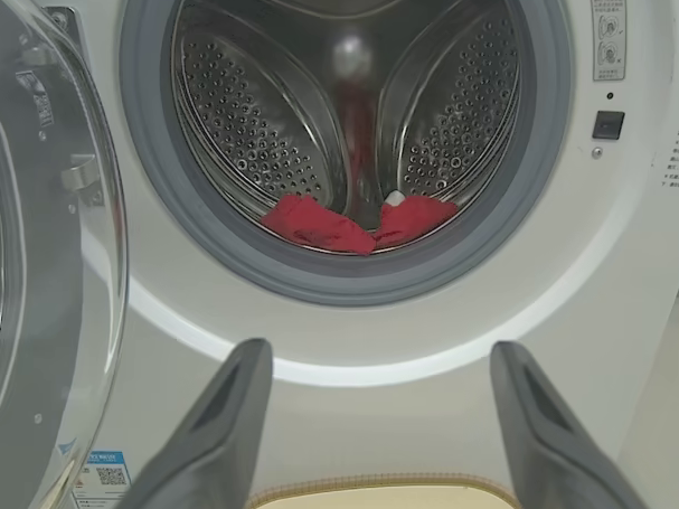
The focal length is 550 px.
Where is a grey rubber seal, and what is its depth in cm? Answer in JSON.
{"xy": [319, 277], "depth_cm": 46.6}
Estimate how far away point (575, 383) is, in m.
0.508
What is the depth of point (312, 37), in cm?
64.9
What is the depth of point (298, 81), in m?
0.689
